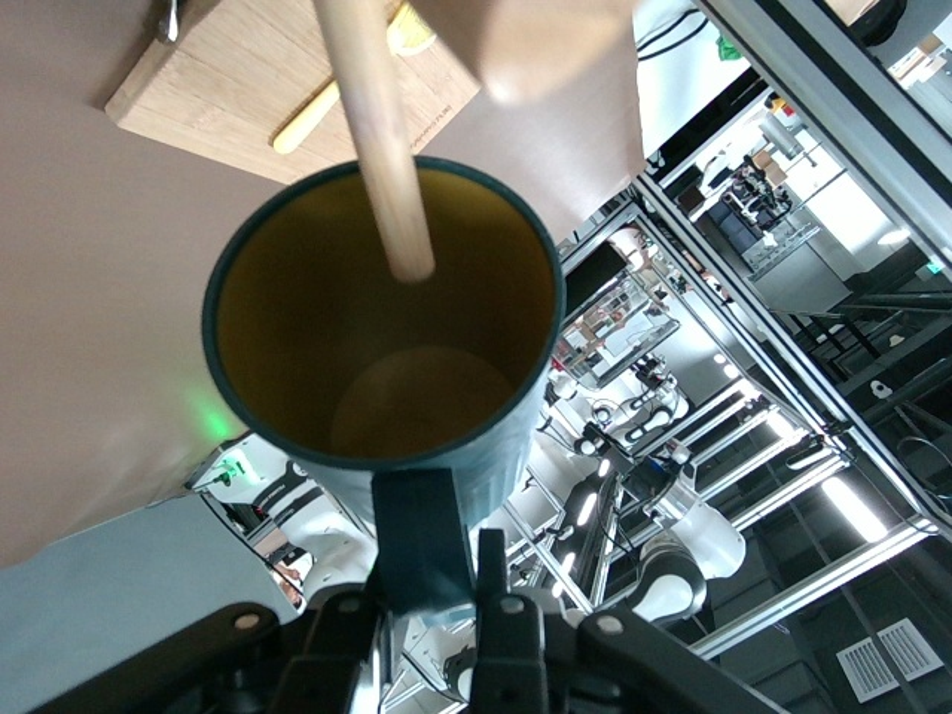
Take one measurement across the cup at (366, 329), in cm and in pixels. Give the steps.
Physical size ≈ 7.9 cm
Edges: (207, 290), (545, 374)
Apparent size = √((545 − 207)² + (374 − 290)²) = 348 px
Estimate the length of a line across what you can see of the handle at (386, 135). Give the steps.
Physical size ≈ 1.0 cm
Edges: (355, 144), (405, 130)
Apparent size = √((405 − 355)² + (144 − 130)²) = 52 px
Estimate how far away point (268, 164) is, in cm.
49.1
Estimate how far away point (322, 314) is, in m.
0.179
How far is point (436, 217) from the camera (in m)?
0.158
